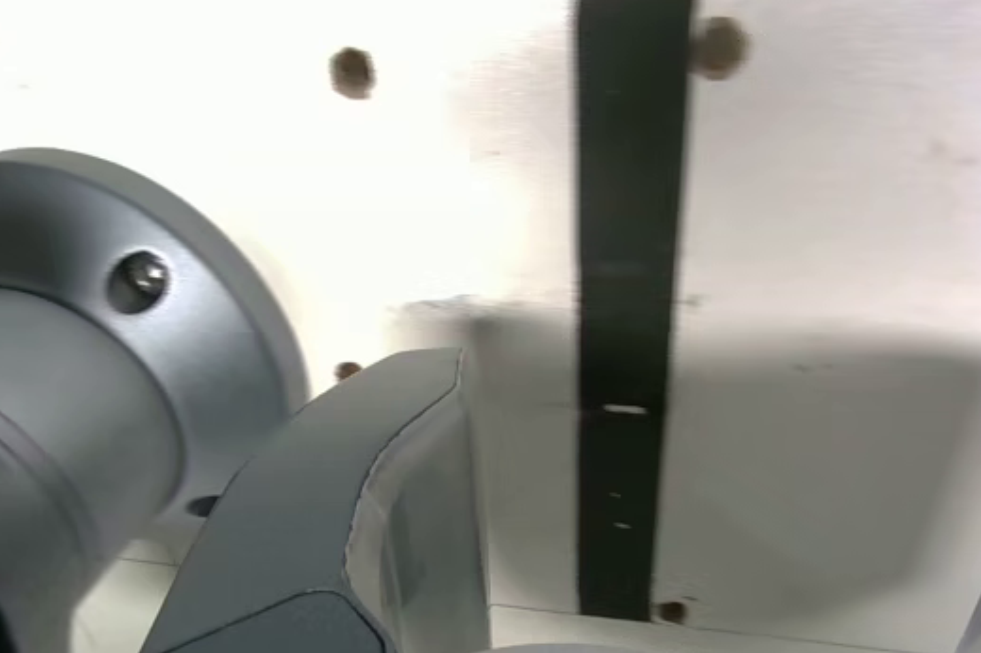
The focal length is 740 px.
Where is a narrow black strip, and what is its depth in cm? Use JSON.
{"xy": [631, 31], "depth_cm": 12.1}
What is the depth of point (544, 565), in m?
0.20
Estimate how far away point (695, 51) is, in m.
0.12
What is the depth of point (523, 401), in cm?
16.7
